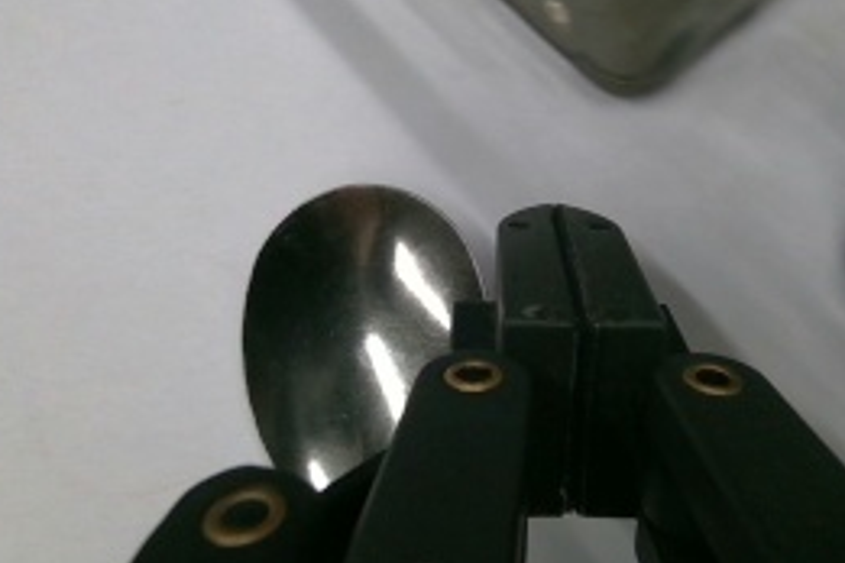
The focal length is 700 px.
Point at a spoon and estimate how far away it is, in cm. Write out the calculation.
Pixel: (364, 270)
Endpoints: (264, 442), (416, 201)
Size in pixels = √((416 - 264)² + (442 - 201)²) = 285 px
Physical size ≈ 3.7 cm
Distance = focal length × physical size / size in pixels = 700 × 3.7 / 285 = 9.1 cm
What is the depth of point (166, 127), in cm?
13.1
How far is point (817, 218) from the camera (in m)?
0.116
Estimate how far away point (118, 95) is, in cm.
13.5
